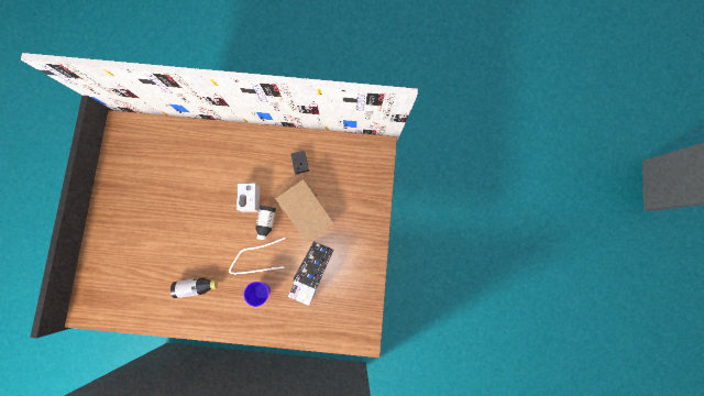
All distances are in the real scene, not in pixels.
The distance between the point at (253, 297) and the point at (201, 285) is 17.0 cm.
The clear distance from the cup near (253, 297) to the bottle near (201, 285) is 11.5 cm.
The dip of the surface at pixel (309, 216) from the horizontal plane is 12°.
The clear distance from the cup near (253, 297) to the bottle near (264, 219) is 13.7 cm.
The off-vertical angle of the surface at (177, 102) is 0°.
